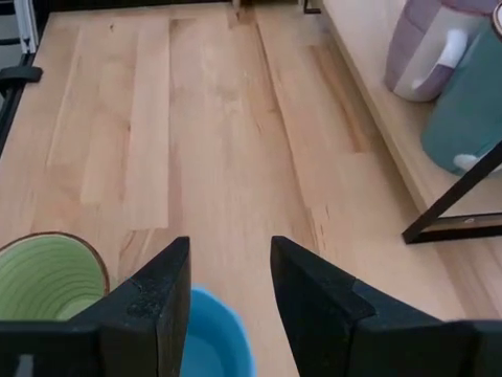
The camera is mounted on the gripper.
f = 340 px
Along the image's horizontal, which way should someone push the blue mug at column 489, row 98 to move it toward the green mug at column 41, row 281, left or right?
left
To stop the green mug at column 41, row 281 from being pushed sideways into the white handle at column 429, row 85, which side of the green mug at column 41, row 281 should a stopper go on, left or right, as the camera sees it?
right
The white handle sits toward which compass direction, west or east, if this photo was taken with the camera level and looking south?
west
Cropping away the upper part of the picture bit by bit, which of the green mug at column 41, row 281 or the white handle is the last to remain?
the green mug
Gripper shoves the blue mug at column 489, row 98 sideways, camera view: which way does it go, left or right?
right
